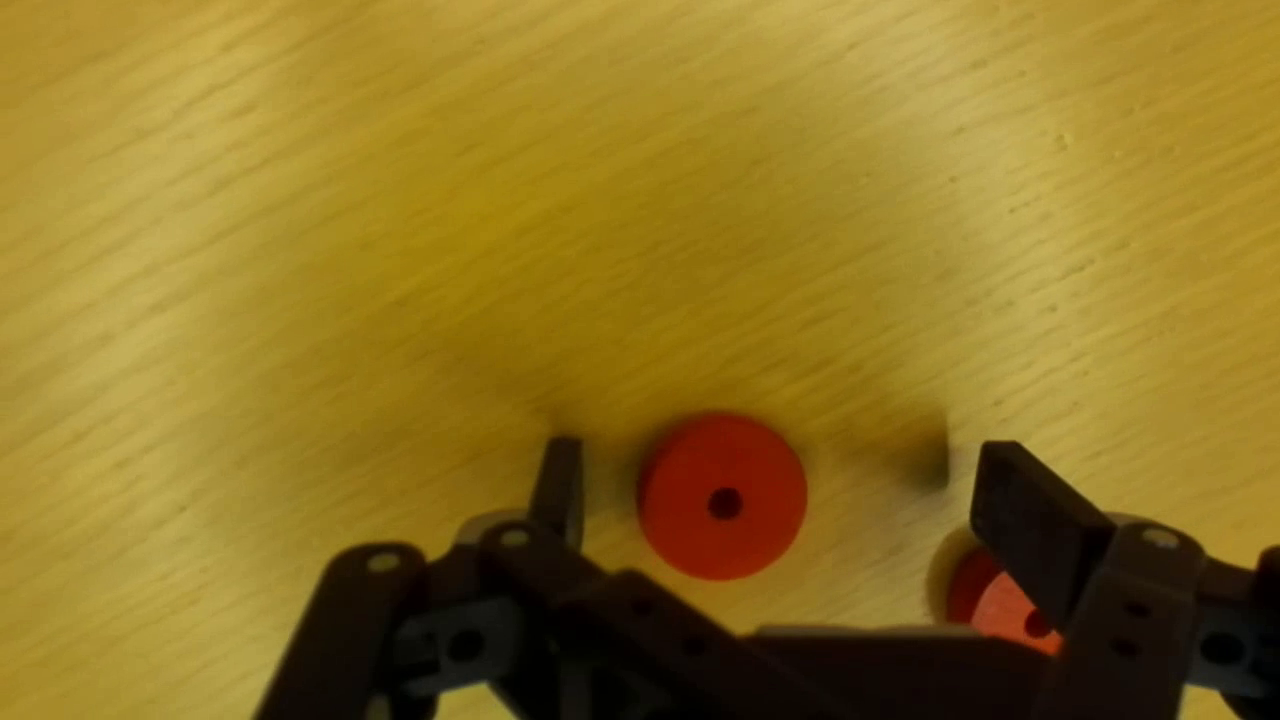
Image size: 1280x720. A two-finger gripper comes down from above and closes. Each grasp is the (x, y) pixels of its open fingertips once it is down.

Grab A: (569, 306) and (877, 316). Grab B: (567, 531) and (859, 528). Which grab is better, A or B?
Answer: B

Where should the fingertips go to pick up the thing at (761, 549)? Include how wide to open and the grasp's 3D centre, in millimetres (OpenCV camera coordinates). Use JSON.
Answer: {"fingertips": [[599, 550], [831, 424]], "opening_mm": 59, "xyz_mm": [16, 27, 164]}

